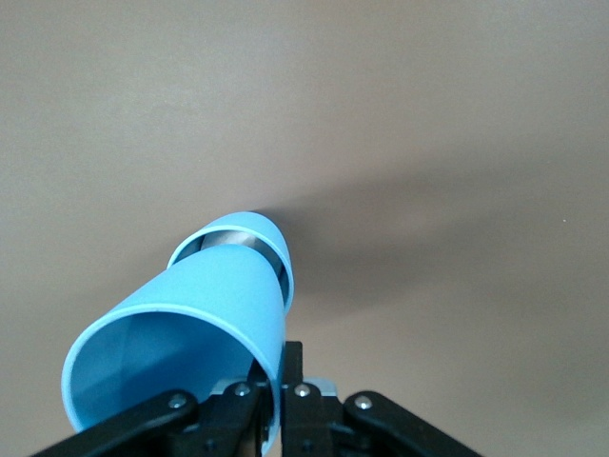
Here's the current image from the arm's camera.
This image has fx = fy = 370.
**Question:** Find the distance between the point at 40,438 and the point at 596,280.
Options: 57.0cm | 13.8cm | 28.1cm
**Answer:** 57.0cm

**Question:** I want the one farther from the camera, the point at 17,402 or the point at 261,92.
Options: the point at 17,402 | the point at 261,92
**Answer:** the point at 17,402

**Question:** what is distance between the point at 575,432 and the point at 50,432
Options: 37.9cm | 54.5cm
**Answer:** 54.5cm

**Question:** How far is the point at 575,432 from me, looking through this camera?
Options: 19.6cm | 39.0cm
**Answer:** 39.0cm

**Question:** Depth estimate for the point at 50,432, please.
Options: 36.9cm | 65.5cm | 116.2cm
**Answer:** 36.9cm

**Question:** Checking: how far is the point at 40,438 from my camera right now?
Options: 88.6cm | 37.0cm | 137.1cm | 57.2cm
**Answer:** 37.0cm

**Question:** How far is the point at 596,280 from where the picture was taken?
Options: 143.9cm | 34.9cm | 70.9cm
**Answer:** 34.9cm

**Question:** The point at 497,230 is how far from the camera?
Options: 33.4cm | 67.2cm | 16.6cm
**Answer:** 33.4cm

